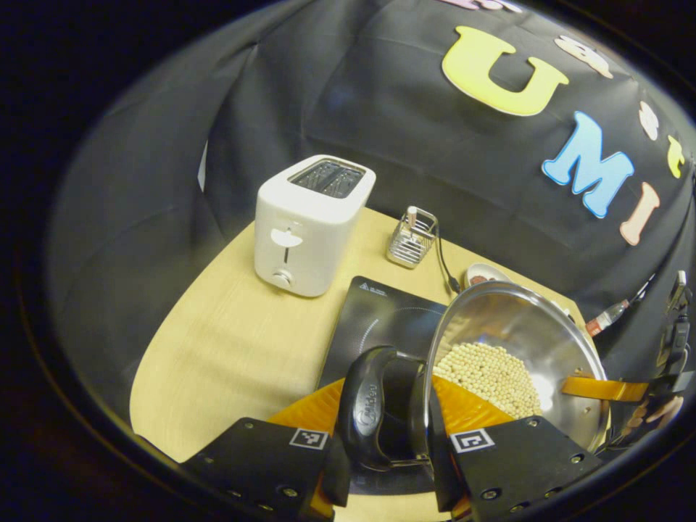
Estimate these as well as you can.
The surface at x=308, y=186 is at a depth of 12 inches.
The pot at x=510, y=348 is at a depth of 8 inches.
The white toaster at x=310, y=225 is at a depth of 10 inches.
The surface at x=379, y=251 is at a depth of 20 inches.
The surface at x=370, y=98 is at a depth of 18 inches.
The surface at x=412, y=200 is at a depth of 24 inches.
